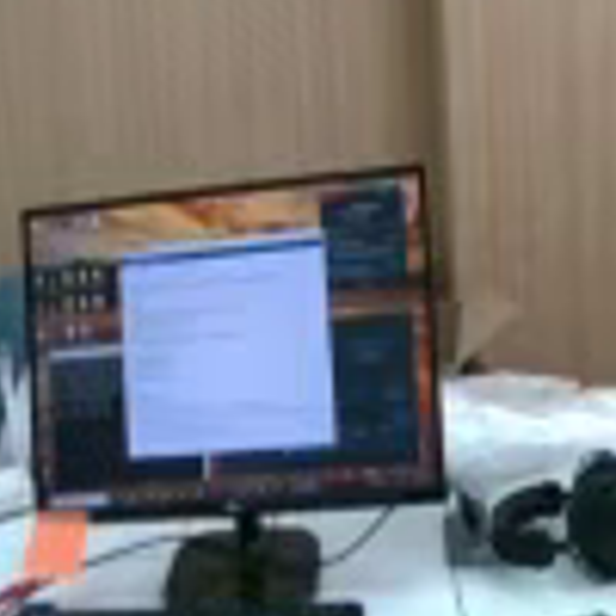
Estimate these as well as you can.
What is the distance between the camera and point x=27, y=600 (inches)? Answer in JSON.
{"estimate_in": 44.3}

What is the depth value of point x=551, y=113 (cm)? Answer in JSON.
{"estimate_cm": 255.4}

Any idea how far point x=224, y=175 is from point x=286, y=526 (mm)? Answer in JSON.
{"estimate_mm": 1611}

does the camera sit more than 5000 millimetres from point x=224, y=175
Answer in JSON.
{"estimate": false}

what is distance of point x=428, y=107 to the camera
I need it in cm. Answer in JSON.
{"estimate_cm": 273.4}

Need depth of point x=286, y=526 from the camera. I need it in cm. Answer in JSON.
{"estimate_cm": 122.2}

